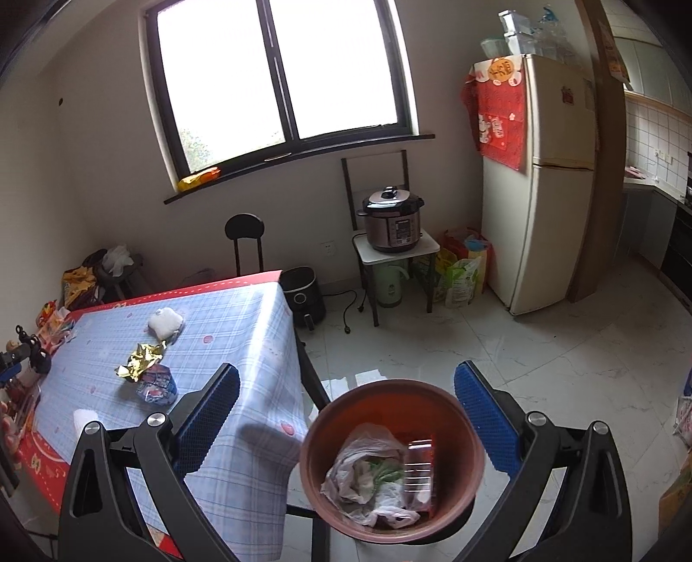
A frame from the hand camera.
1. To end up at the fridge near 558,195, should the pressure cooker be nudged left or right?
Right
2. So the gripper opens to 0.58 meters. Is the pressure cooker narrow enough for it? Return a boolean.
True
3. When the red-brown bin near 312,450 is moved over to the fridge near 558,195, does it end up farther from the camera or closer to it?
Farther
